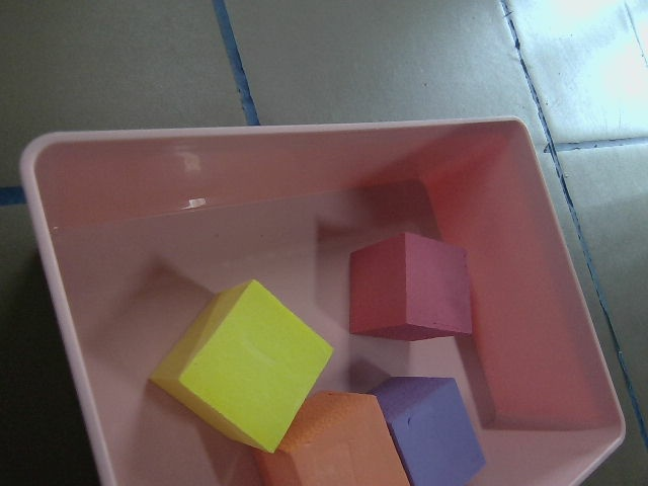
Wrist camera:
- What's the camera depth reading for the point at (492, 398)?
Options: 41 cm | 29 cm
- 41 cm
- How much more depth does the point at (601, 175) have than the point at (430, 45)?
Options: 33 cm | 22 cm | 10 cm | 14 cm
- 14 cm
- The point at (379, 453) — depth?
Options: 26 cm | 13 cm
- 26 cm
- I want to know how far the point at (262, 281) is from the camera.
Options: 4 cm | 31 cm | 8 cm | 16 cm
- 31 cm
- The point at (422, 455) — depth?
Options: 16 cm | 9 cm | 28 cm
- 28 cm
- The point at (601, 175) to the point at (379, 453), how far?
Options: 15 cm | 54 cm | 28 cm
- 54 cm
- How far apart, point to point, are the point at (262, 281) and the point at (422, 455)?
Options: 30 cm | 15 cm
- 15 cm
